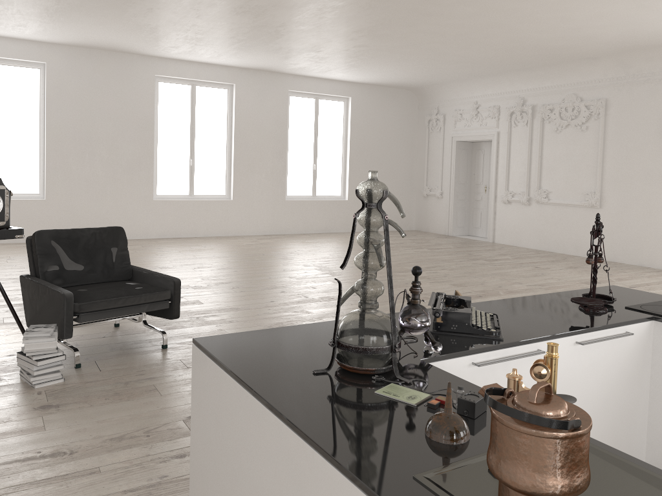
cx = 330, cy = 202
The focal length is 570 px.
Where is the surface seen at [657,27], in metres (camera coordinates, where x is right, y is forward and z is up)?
(4.82, 8.44, 2.58)

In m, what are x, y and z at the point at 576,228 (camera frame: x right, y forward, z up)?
(4.95, 11.53, -0.54)

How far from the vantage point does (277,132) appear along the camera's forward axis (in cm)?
1350

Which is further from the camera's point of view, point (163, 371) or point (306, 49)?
point (306, 49)

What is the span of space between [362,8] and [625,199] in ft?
20.7

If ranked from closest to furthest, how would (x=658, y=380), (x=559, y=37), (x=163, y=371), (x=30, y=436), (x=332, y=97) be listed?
1. (x=658, y=380)
2. (x=30, y=436)
3. (x=163, y=371)
4. (x=559, y=37)
5. (x=332, y=97)

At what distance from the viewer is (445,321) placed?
2.33 meters

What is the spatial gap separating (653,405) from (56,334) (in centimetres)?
369

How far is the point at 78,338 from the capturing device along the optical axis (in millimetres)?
5009

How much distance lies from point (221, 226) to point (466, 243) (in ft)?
18.4

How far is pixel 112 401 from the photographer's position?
370 cm

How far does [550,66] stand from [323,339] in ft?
35.7

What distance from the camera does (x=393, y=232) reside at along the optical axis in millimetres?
15054

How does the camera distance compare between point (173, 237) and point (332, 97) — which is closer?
point (173, 237)

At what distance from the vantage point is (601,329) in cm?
255

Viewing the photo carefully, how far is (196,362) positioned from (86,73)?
1060 centimetres

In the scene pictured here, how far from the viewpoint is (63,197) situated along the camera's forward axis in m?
11.2

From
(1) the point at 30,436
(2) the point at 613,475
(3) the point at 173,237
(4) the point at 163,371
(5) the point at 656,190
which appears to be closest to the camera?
(2) the point at 613,475

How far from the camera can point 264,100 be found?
43.6ft

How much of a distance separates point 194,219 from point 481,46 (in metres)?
6.96

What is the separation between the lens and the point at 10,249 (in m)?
9.97

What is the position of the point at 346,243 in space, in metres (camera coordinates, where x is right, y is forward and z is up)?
(0.33, 12.28, -0.89)

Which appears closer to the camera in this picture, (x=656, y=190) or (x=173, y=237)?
(x=656, y=190)
